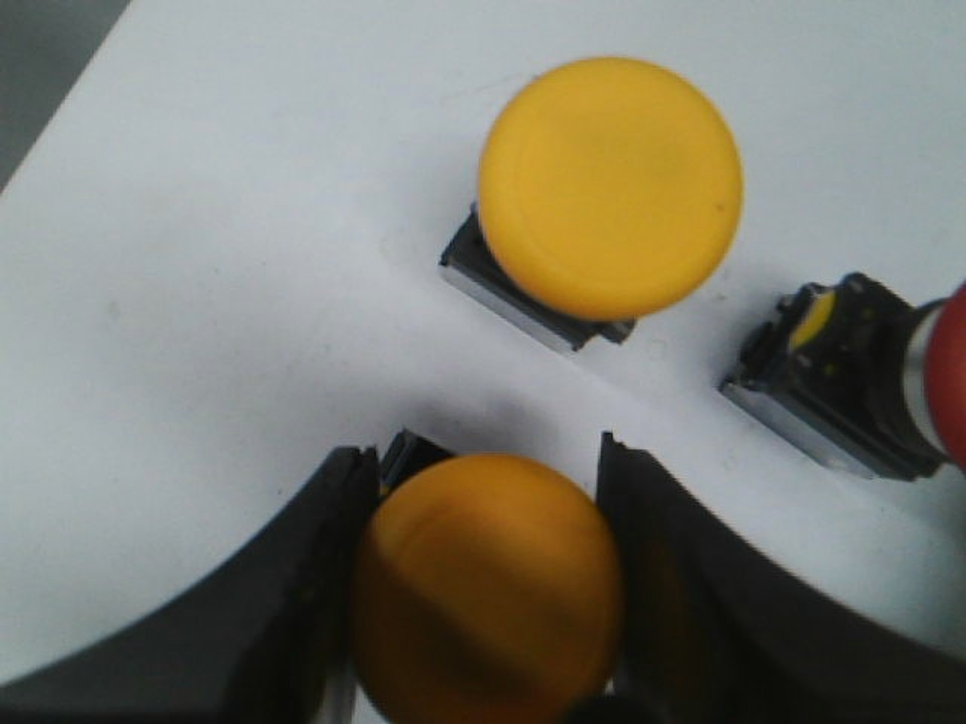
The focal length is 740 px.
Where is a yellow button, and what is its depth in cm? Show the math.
Pixel: (612, 166)
Endpoints: (479, 189), (741, 189)
Span in the image = 741 - 479 = 262 px
True span ~ 3.8 cm
Depth = focal length * true span / span in the image = 740 * 3.8 / 262 = 10.7 cm
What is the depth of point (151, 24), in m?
0.18
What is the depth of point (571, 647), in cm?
9.8
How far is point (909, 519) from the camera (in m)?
0.18
